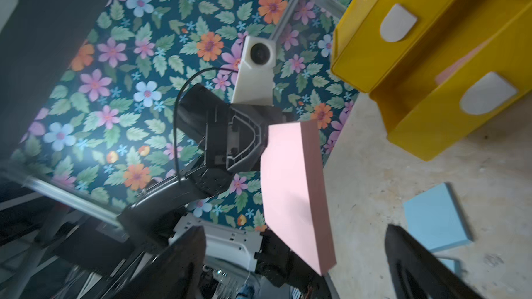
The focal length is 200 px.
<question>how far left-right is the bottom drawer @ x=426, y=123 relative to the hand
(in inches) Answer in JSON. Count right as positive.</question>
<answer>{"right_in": 5.8}</answer>
